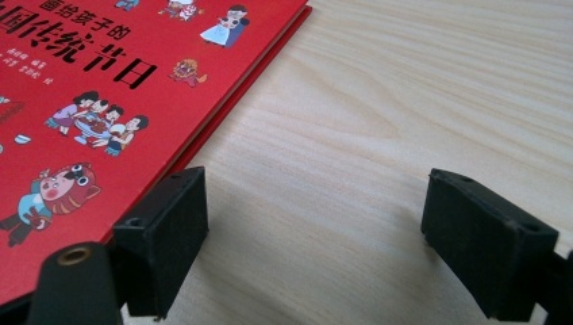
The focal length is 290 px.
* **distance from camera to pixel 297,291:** 0.092 meters
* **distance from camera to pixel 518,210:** 0.063 meters
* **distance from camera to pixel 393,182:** 0.111 meters
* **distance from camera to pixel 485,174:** 0.113 meters
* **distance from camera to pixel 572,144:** 0.120 meters
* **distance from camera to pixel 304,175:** 0.113 meters
